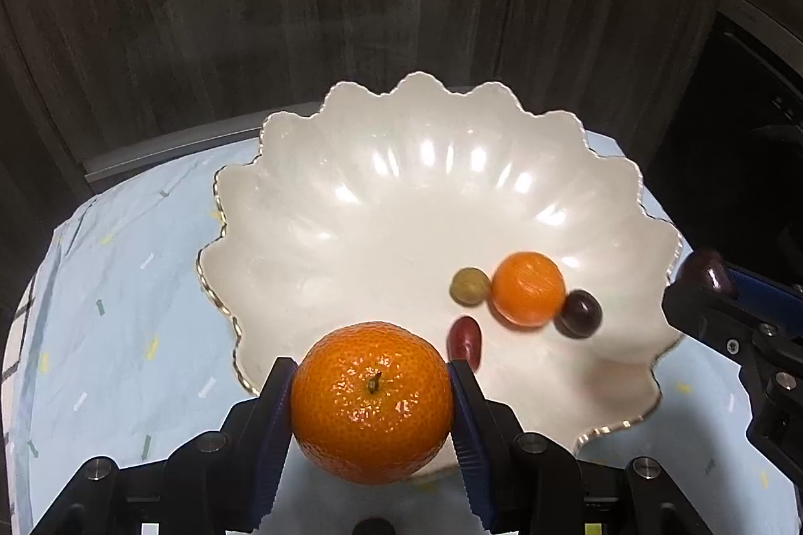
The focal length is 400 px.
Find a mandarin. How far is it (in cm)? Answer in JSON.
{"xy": [371, 402], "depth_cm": 9.1}
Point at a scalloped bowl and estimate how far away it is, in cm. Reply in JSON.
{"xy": [376, 191], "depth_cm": 29.1}
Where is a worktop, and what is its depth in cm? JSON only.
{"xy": [117, 281], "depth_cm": 25.3}
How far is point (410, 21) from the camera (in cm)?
40.2
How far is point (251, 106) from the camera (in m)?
0.448
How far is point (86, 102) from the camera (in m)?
0.360
